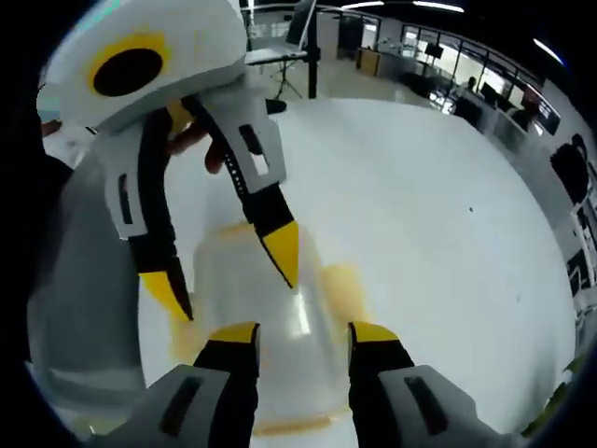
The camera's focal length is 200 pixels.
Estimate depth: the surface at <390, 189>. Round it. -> Maybe 12in.
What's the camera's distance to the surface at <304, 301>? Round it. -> Its depth is about 8in.
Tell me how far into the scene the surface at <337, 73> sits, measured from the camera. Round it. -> Its depth is about 123in.
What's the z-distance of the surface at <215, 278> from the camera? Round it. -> Roughly 9in.
